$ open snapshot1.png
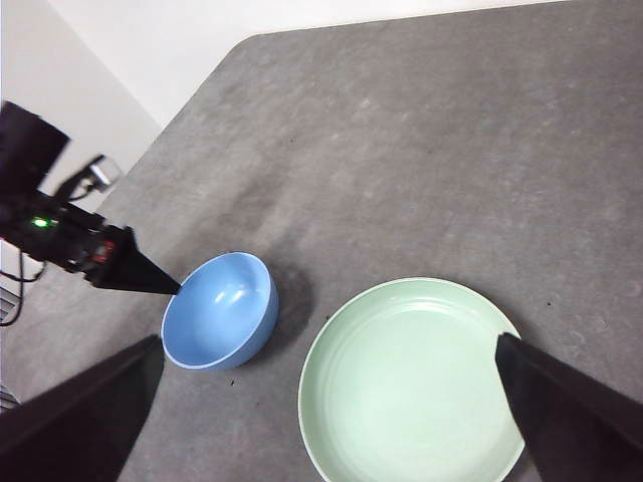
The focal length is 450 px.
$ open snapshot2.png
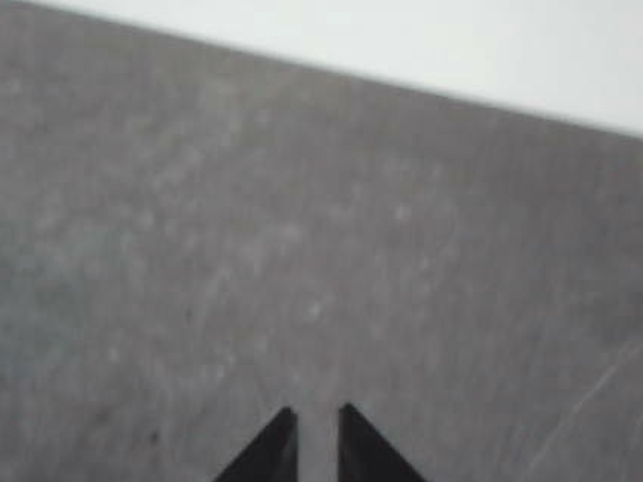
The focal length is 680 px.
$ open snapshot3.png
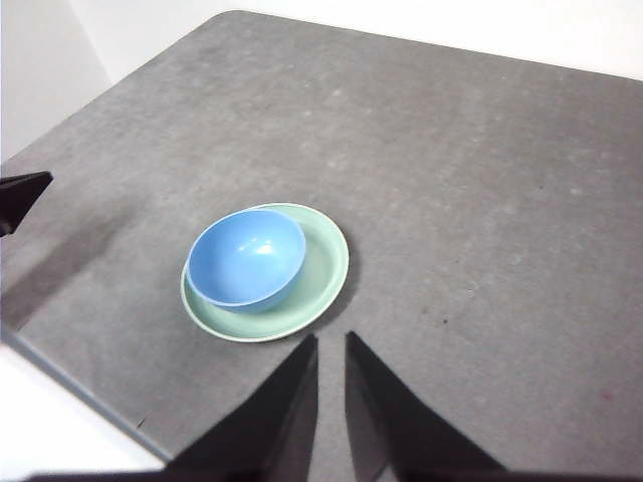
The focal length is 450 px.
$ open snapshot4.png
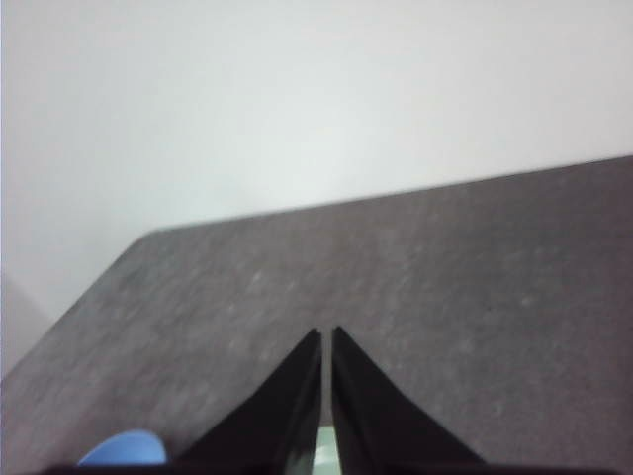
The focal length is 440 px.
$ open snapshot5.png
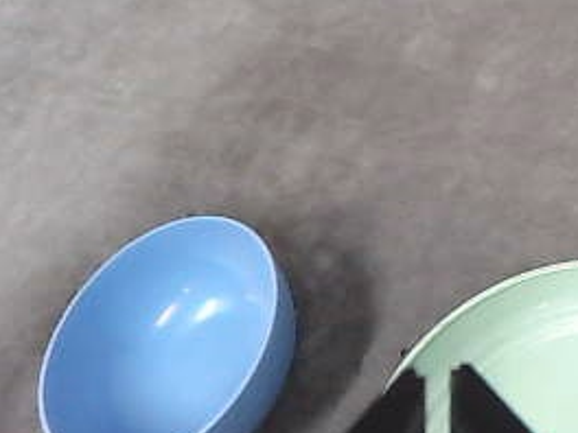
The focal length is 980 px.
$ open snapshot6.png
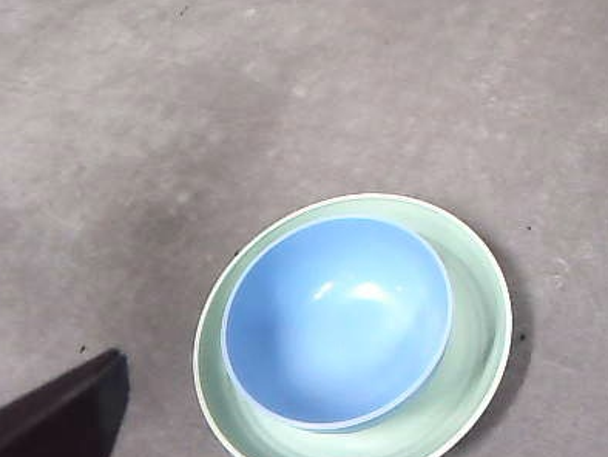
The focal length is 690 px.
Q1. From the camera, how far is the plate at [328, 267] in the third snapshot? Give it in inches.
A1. 21.5 in

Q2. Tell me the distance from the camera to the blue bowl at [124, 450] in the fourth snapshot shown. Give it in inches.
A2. 19.3 in

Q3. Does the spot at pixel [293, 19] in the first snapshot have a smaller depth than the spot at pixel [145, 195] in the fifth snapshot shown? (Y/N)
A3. N

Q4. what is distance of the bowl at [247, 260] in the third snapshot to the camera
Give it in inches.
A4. 21.9 in

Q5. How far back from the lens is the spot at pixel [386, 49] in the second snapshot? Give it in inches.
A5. 28.1 in

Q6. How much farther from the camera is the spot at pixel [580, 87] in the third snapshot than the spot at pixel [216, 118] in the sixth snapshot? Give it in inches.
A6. 3.9 in

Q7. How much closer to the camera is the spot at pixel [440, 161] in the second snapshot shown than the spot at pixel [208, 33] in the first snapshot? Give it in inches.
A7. 18.6 in

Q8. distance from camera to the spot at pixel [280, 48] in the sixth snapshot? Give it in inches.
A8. 25.4 in

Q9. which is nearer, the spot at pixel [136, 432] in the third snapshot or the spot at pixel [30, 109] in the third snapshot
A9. The spot at pixel [136, 432] in the third snapshot

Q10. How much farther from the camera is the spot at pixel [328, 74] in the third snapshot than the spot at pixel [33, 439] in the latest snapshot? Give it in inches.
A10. 28.5 in

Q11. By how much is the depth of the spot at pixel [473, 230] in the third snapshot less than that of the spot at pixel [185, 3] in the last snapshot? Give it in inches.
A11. 6.6 in

